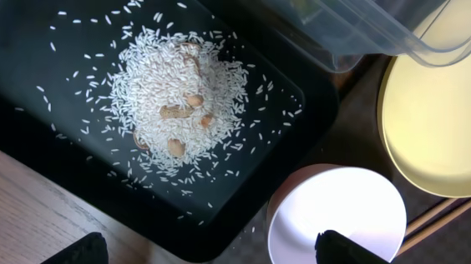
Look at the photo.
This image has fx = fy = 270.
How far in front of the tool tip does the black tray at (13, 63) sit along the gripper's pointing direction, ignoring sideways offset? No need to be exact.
15 cm more.
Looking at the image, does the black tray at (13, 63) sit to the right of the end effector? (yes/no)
no
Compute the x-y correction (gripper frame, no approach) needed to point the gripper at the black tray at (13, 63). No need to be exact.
Go 16 cm to the left and 4 cm up.
